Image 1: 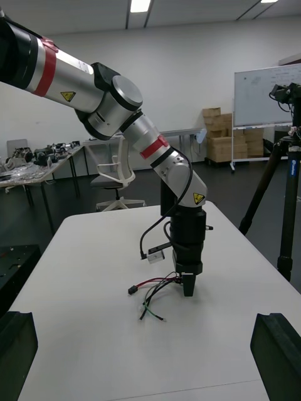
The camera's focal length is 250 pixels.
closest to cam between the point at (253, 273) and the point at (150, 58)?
the point at (253, 273)
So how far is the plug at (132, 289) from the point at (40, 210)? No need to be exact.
approx. 3.2 metres
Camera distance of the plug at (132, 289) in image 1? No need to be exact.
approx. 0.6 metres
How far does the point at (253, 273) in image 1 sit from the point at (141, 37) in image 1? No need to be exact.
approx. 5.0 metres
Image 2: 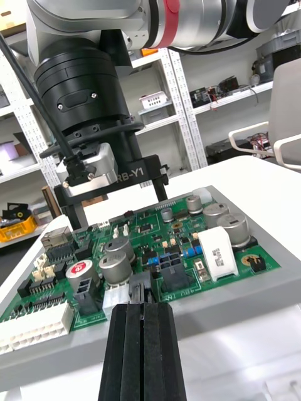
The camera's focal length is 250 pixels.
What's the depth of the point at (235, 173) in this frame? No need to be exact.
approx. 0.7 metres
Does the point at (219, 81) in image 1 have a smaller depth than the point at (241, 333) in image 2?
no
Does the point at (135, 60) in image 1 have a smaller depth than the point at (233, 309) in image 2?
no
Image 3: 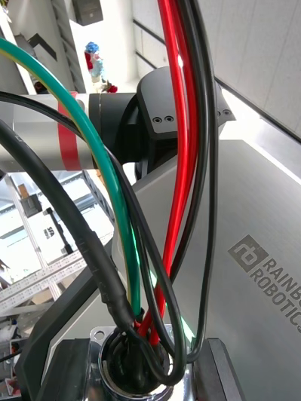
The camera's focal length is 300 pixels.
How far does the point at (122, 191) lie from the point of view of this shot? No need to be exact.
approx. 0.1 metres
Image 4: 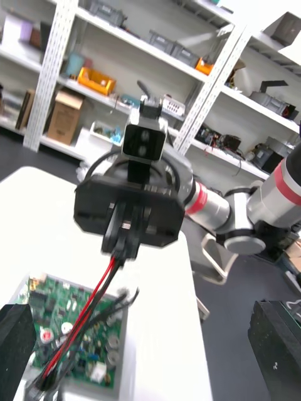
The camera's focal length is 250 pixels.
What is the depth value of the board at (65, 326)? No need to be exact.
approx. 0.4 metres
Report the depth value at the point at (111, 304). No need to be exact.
approx. 0.4 metres
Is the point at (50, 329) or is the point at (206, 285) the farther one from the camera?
the point at (206, 285)
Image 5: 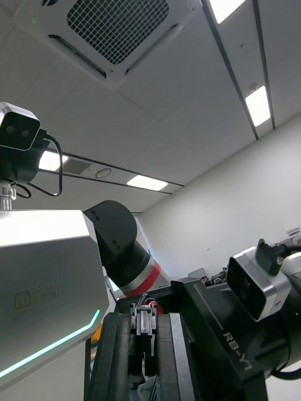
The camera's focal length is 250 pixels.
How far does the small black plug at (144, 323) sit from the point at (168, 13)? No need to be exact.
approx. 2.1 metres
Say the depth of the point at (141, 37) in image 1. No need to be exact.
approx. 4.4 metres
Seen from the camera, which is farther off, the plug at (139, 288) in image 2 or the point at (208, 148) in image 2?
the point at (208, 148) in image 2
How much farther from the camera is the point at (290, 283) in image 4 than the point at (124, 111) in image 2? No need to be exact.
2.4 metres
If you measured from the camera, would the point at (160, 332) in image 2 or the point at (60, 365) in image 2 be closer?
the point at (160, 332) in image 2
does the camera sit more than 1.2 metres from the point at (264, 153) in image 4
yes
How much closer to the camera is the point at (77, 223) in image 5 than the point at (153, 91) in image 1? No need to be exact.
4.4 metres
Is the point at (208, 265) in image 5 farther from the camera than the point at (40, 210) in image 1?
yes
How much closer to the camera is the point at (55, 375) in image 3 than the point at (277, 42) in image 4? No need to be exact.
2.0 metres
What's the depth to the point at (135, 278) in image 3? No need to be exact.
approx. 0.1 metres
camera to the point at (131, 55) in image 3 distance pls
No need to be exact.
approx. 3.6 metres
